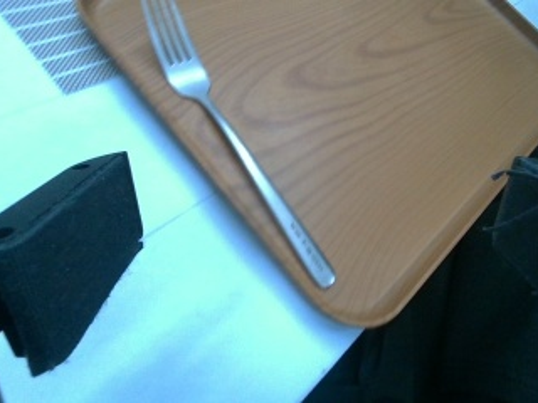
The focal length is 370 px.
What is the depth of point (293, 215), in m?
0.203
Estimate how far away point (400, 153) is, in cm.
25.0
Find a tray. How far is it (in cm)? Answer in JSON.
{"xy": [385, 96], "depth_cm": 26.9}
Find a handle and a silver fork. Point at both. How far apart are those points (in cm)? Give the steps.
Handle: at (313, 259), depth: about 19.5 cm
Silver fork: at (182, 66), depth: about 21.8 cm
Offset in the image plane: about 13.6 cm
Depth offset = 21.8 - 19.5 = 2.3 cm
Straight-line distance = sqrt(offset in the image plane^2 + depth offset^2) = sqrt(13.6^2 + 2.3^2) = 13.8 cm
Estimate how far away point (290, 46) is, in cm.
25.9
